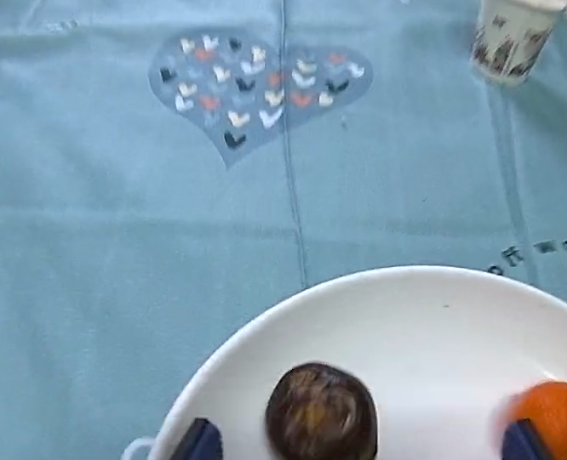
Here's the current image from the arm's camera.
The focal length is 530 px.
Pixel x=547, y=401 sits 19 centimeters from the camera.
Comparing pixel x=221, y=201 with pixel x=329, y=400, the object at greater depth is pixel x=221, y=201.
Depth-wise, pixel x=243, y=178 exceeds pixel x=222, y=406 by 12 centimeters.
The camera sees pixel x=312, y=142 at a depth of 34 centimeters.
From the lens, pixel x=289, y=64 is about 39 centimeters away.
